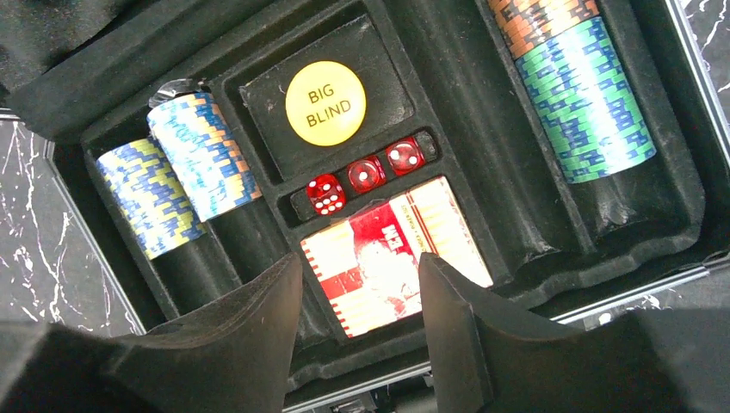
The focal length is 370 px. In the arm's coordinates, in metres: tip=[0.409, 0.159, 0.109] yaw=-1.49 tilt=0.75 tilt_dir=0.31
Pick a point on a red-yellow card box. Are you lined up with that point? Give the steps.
Red-yellow card box: at (392, 254)
Where the gripper would land if it went straight down: (382, 228)
Gap right in the picture ≈ 0.006 m
Gap up in the picture ≈ -0.015 m
Picture right, in the arm's axes = (cos(yaw), sin(yaw)) = (cos(-1.49), sin(-1.49)) = (0.081, -0.997)
Picture up, in the arm's axes = (-sin(yaw), cos(yaw)) = (0.997, 0.081)
Move = gap right * picture right + gap up * picture up = 0.006 * (0.081, -0.997) + (-0.015) * (0.997, 0.081) = (-0.014, -0.007) m
Target = tip + move = (0.409, 0.159) + (-0.014, -0.007) = (0.395, 0.152) m
Distance to move = sqrt((-0.014)^2 + (-0.007)^2) = 0.016 m
Lined up (within 0.02 m)? 0.016 < 0.02, so yes
